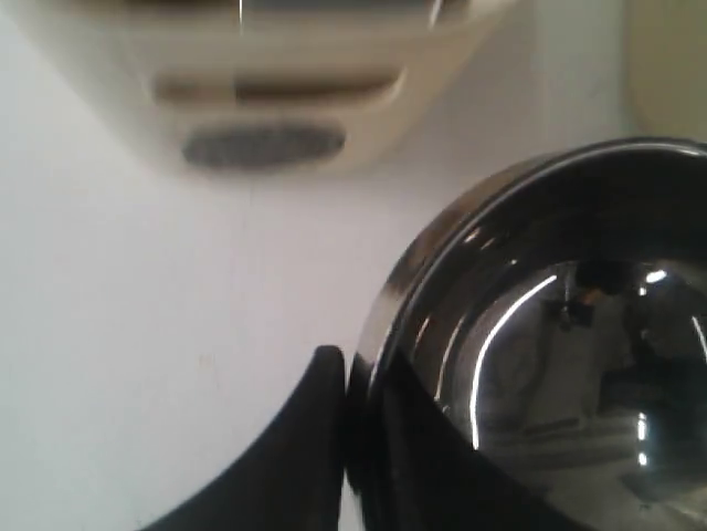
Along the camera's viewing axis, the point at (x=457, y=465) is 3 inches out.
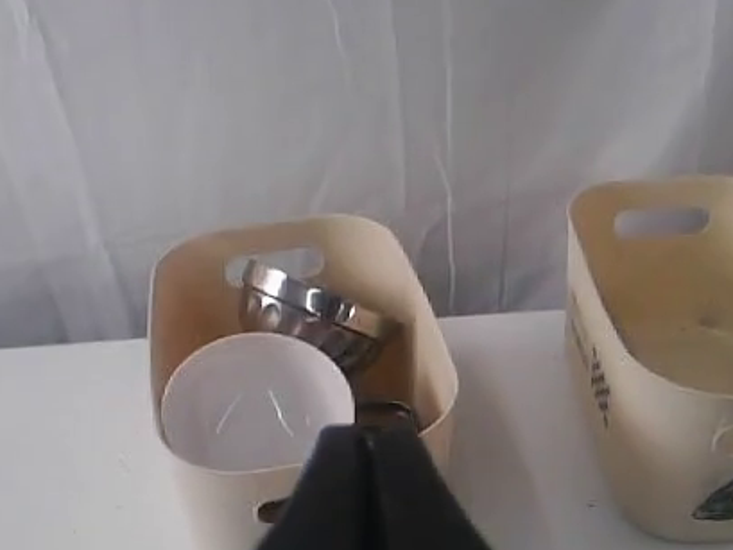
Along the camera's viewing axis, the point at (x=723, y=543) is 24 inches out.
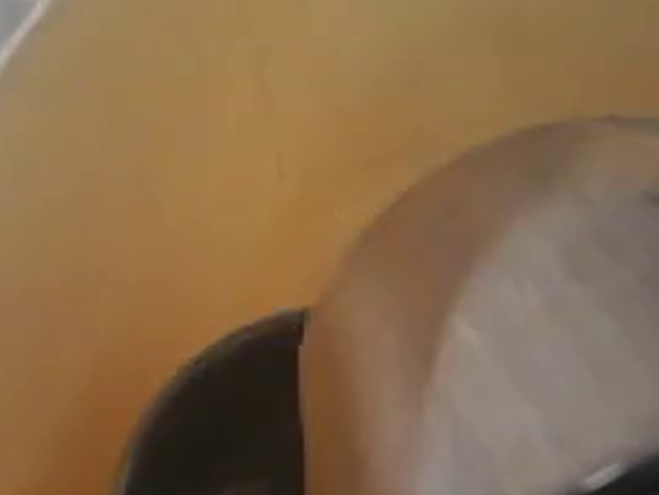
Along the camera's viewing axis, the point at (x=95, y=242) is 9 inches out.
